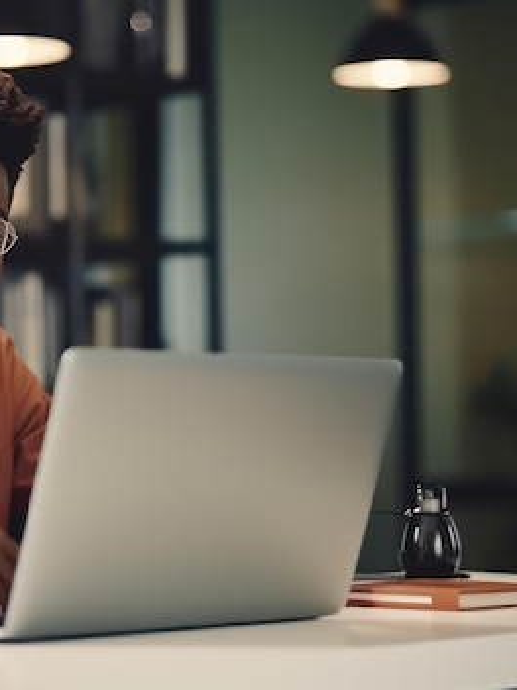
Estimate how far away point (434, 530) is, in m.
2.105
